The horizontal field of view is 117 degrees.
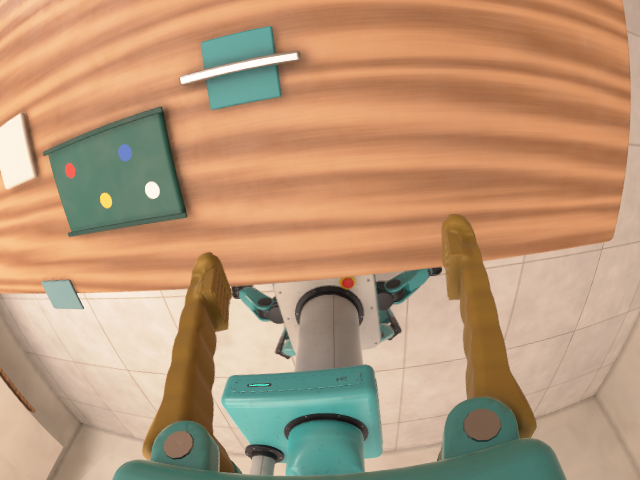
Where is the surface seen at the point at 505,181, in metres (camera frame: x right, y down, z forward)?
(0.256, -0.081, 0.377)

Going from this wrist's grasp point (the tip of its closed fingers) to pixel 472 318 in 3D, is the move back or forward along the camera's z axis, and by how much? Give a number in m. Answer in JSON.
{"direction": "back", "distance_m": 0.081}

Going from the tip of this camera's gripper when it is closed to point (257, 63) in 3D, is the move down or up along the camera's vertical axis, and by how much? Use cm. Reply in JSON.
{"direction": "up", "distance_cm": 20.8}

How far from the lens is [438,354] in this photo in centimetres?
156.1

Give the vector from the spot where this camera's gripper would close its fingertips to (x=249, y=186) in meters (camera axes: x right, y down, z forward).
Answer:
(-0.097, -0.079, 0.216)

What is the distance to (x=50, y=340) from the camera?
1713 mm

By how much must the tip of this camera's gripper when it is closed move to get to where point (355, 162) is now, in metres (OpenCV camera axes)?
(0.037, -0.106, 0.200)

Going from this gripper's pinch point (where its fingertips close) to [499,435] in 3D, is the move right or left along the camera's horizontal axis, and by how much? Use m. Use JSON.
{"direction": "right", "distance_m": 0.034}

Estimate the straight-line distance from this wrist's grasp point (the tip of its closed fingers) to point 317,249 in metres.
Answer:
0.252

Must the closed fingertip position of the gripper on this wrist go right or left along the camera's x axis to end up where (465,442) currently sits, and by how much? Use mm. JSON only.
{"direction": "right", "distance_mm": 26}

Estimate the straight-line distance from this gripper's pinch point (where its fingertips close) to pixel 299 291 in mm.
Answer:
736

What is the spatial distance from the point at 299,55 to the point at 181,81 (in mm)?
143

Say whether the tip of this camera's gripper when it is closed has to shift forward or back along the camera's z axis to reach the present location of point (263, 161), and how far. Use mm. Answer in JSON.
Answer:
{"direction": "forward", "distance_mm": 202}

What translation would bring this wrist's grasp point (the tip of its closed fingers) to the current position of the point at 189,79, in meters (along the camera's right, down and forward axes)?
(-0.161, -0.200, 0.139)

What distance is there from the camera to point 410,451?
2007 mm

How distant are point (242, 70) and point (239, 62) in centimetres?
1.0

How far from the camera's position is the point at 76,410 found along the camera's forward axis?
217.1 cm

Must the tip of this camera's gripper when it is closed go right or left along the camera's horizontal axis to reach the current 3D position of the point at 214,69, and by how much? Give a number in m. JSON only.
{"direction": "left", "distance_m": 0.128}

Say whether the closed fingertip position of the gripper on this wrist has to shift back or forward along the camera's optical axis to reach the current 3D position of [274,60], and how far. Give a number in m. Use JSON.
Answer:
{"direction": "forward", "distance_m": 0.131}
